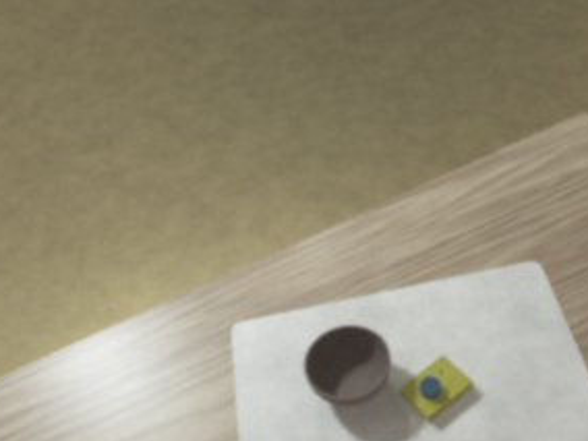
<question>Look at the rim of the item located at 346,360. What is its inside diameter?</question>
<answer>around 9cm</answer>
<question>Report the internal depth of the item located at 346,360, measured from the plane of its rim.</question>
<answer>around 4cm</answer>
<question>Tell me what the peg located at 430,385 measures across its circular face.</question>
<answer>around 2cm</answer>
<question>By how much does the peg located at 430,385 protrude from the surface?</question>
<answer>around 1cm</answer>
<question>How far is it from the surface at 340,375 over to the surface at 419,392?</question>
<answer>around 9cm</answer>
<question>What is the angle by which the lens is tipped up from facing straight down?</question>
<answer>around 45°</answer>
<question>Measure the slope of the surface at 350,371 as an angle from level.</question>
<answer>around 0°</answer>
